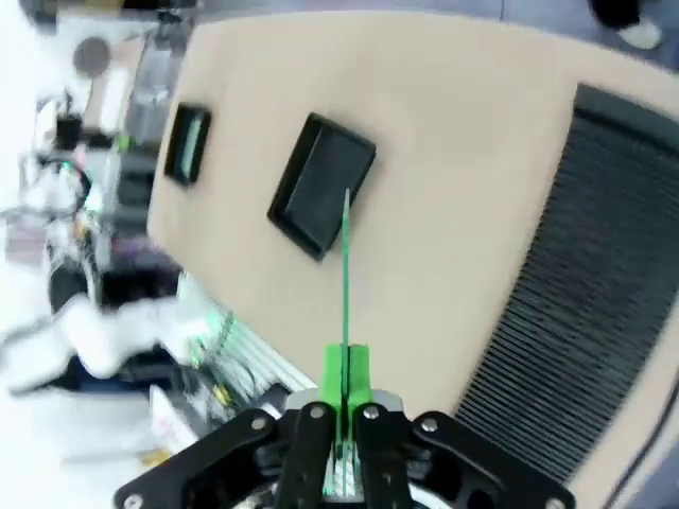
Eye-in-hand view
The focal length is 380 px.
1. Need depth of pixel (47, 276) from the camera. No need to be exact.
The distance between the lens and pixel (47, 276) is 2.46 m.
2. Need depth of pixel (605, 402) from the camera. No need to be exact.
The distance between the lens and pixel (605, 402) is 0.32 m.
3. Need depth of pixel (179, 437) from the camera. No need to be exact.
The distance between the lens and pixel (179, 437) is 1.17 m.
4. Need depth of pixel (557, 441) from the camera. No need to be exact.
The distance between the lens and pixel (557, 441) is 0.35 m.
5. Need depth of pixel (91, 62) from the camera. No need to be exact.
The distance between the lens and pixel (91, 62) is 1.54 m.
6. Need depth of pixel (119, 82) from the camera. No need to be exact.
The distance between the lens and pixel (119, 82) is 1.54 m.
